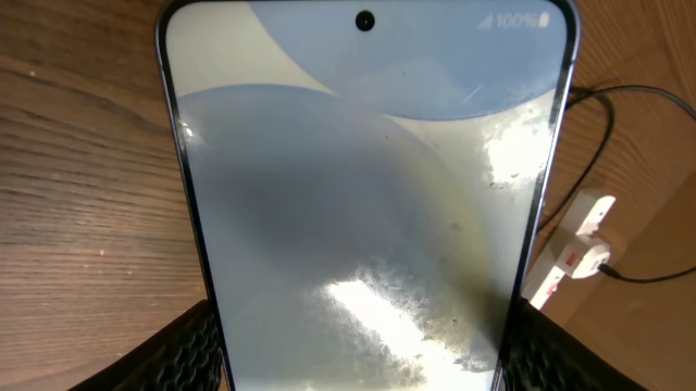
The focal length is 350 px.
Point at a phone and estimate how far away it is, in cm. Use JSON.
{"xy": [365, 110], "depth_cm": 6.9}
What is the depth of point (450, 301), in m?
0.086
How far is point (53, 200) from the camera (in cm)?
15.4
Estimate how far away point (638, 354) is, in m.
0.700
